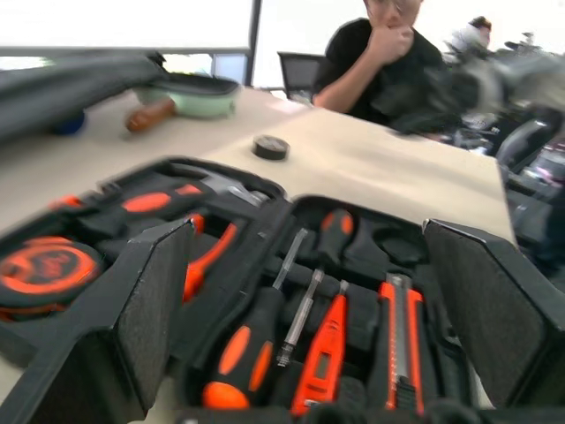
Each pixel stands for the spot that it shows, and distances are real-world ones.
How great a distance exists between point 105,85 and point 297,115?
17.13 inches

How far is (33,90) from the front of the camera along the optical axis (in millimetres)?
394

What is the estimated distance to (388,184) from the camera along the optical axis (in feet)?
1.587

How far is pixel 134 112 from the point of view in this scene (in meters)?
0.466

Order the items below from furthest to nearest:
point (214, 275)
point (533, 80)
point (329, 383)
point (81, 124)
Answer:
point (81, 124) → point (533, 80) → point (214, 275) → point (329, 383)

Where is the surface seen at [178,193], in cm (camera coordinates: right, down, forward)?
(-9.0, -1.7, 30.5)

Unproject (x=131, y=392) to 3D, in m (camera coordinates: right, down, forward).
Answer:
(-0.028, 0.033, 0.065)

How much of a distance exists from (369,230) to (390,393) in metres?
0.157

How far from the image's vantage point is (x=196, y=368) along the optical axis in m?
0.170

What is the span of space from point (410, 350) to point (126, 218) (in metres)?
0.213

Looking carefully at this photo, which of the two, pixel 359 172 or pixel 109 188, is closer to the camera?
pixel 109 188

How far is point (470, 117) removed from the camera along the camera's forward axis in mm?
350

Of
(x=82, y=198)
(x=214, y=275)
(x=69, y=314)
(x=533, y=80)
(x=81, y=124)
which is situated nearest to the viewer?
(x=69, y=314)

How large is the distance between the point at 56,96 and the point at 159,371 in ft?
1.444

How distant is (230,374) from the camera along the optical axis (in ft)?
0.557

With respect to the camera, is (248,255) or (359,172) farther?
(359,172)

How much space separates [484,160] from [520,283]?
772 mm

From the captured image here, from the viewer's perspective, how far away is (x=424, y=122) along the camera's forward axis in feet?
1.196

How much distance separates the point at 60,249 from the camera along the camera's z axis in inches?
8.59

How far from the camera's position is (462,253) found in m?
0.083

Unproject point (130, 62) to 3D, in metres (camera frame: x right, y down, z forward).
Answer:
(-0.228, -0.226, 0.521)

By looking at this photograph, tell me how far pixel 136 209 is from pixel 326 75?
2.772 ft
